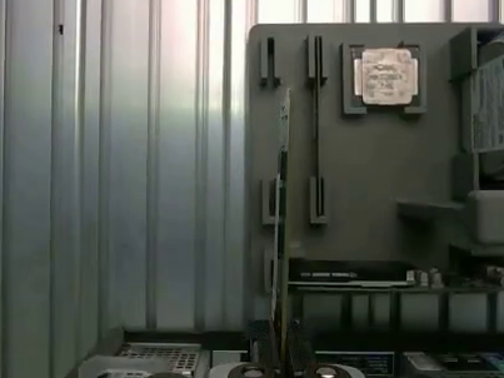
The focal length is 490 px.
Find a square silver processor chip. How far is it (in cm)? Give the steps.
Location: (388, 68)
Edge pixels: (388, 48), (388, 105)
Size in pixels = 105 − 48 = 57 px
True size ≈ 4.4 cm
Depth = focal length × true size / size in pixels = 490 × 4.4 / 57 = 37.8 cm
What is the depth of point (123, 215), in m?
0.398
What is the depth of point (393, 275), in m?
0.323
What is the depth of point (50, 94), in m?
0.400
